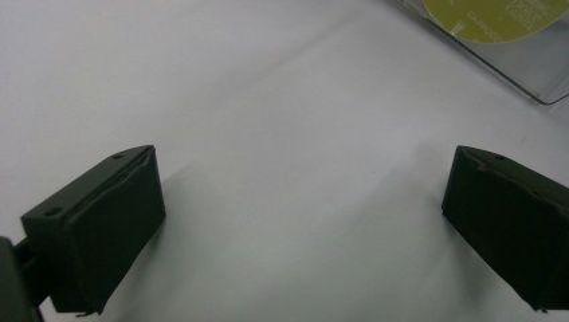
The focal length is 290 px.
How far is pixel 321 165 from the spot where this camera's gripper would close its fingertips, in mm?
8

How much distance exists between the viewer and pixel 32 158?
0.104m

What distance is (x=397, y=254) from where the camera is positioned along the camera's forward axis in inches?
3.63

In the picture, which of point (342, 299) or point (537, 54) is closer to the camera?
point (342, 299)

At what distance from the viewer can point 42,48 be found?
0.406 ft

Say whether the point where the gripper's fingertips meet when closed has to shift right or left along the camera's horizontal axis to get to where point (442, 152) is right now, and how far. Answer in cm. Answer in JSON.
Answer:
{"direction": "right", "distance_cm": 4.8}

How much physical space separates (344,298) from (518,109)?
100 mm

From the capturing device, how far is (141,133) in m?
0.108

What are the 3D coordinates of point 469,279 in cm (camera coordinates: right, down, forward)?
(5.5, 3.6, 8.7)

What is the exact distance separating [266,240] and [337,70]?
0.074m

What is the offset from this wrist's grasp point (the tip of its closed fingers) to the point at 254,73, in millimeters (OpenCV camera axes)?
(-22, -38, 8)

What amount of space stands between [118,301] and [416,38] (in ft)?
0.488

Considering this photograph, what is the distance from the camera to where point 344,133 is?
0.357 feet

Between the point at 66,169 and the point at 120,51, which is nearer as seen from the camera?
the point at 66,169

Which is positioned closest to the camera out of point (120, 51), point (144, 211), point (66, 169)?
point (144, 211)

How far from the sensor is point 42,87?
0.116 m

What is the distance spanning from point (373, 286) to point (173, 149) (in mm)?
82

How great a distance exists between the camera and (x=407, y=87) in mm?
117

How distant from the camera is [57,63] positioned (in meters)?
0.121

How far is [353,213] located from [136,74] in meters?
0.102

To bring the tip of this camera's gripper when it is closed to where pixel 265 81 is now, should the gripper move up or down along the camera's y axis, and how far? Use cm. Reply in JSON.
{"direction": "up", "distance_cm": 3.4}

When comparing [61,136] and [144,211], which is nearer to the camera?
[144,211]

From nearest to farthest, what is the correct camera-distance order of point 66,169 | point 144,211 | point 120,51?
1. point 144,211
2. point 66,169
3. point 120,51

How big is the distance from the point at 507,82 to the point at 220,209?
0.125 metres

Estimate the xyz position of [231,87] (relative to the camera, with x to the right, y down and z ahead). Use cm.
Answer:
(-2.1, -2.9, 11.6)

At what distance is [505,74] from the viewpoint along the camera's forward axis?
12.0 centimetres

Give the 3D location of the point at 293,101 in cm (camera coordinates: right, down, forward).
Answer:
(0.3, -2.3, 11.4)
